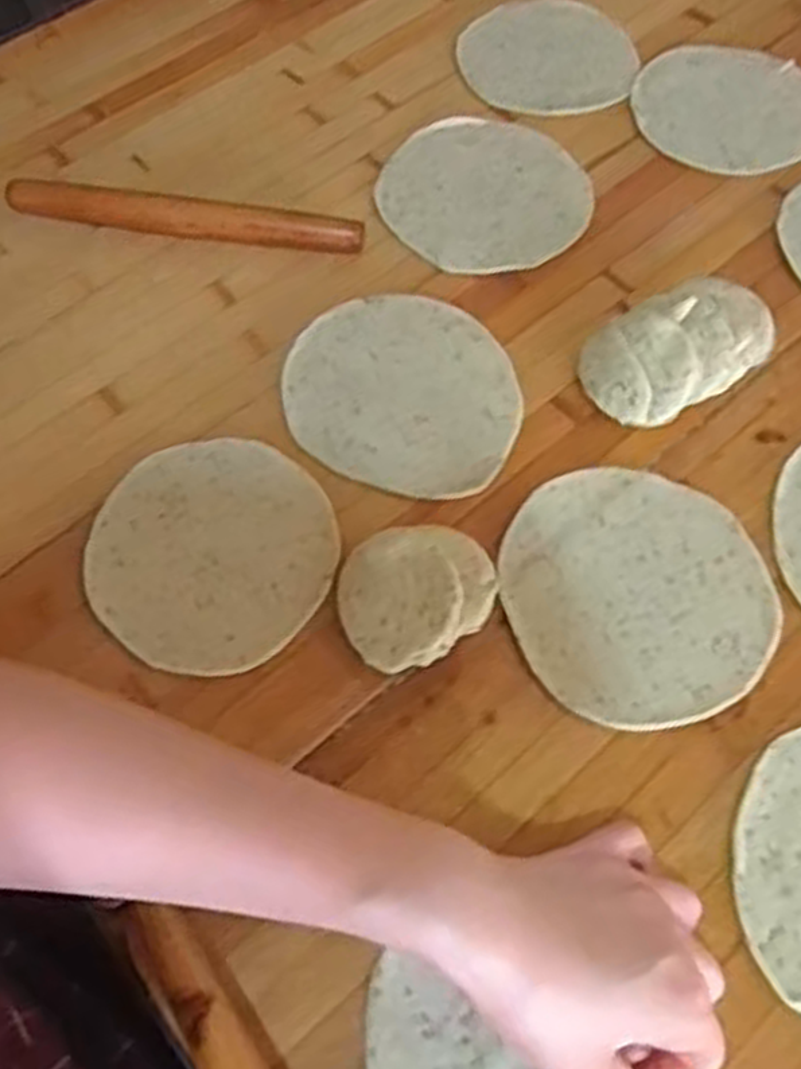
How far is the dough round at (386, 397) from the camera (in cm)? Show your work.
Opposite edges: (280, 400), (523, 400)
Physical size ≈ 14.0 cm
Size in the image = 523 − 280 = 243 px
Focal length ≈ 1010 px
Distance from the camera = focal length × physical size / size in the image = 1010 × 14.0 / 243 = 58.2 cm
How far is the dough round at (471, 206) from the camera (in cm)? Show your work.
Opposite edges: (374, 196), (594, 196)
Physical size ≈ 14.5 cm
Size in the image = 594 − 374 = 220 px
Distance from the camera = focal length × physical size / size in the image = 1010 × 14.5 / 220 = 66.6 cm
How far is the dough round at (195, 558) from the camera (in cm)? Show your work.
Opposite edges: (83, 556), (341, 556)
Physical size ≈ 13.6 cm
Size in the image = 341 − 83 = 258 px
Distance from the camera = focal length × physical size / size in the image = 1010 × 13.6 / 258 = 53.2 cm
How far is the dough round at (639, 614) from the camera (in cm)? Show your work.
Opposite edges: (498, 594), (780, 596)
Physical size ≈ 14.1 cm
Size in the image = √((780 − 498)² + (596 − 594)²) = 282 px
Distance from the camera = focal length × physical size / size in the image = 1010 × 14.1 / 282 = 50.5 cm
